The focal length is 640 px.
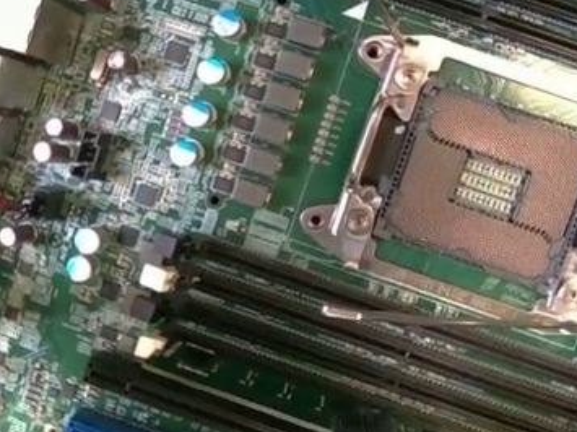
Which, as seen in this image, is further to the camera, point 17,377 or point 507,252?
point 17,377

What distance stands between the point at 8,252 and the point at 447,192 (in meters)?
0.144

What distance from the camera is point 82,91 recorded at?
0.207m

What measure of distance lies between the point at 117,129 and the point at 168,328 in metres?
0.066

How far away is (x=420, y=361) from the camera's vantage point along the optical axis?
201mm

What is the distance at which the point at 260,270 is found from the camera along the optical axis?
0.662ft

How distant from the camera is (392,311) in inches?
8.04

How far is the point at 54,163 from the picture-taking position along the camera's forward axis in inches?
8.04

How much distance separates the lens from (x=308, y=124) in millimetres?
201

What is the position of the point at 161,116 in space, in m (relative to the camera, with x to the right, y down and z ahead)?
(-0.040, -0.032, 0.205)

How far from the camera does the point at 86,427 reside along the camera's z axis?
20.7 cm

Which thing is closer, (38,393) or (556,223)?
(556,223)

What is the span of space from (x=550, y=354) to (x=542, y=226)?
0.041 m

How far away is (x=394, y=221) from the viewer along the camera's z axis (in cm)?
20.0

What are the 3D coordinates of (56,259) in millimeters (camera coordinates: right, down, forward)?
(-76, 14, 213)

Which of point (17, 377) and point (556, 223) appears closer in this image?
point (556, 223)

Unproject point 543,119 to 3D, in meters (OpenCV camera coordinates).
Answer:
(0.079, -0.030, 0.193)

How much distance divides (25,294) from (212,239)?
0.217 ft

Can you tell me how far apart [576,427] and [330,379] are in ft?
0.258

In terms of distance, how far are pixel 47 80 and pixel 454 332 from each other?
0.500ft

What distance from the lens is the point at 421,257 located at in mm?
202
